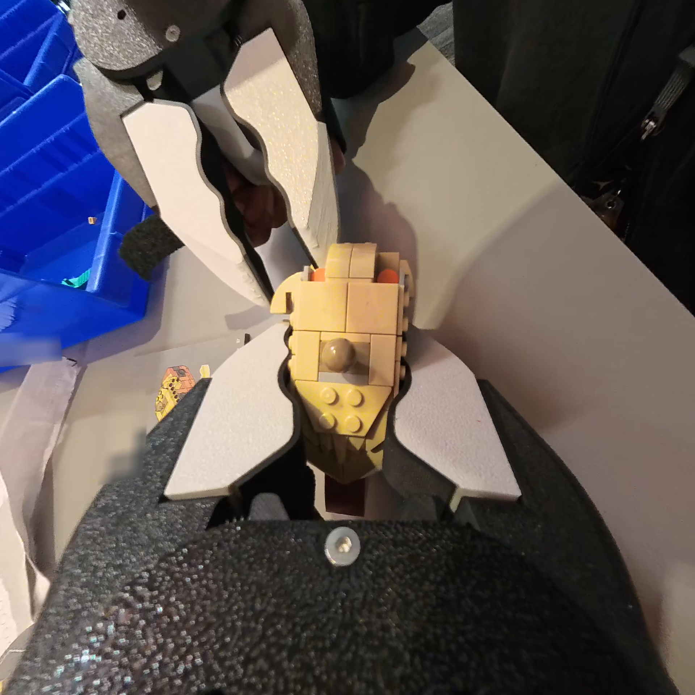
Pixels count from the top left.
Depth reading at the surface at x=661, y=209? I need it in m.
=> ~0.141 metres
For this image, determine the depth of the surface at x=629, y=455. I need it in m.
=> ~0.124 metres
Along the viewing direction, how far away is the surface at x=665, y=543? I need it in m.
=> ~0.112 metres
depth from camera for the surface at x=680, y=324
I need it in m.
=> ~0.132 metres
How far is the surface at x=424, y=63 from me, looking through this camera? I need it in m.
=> ~0.249 metres
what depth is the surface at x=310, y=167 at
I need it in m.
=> ~0.106 metres
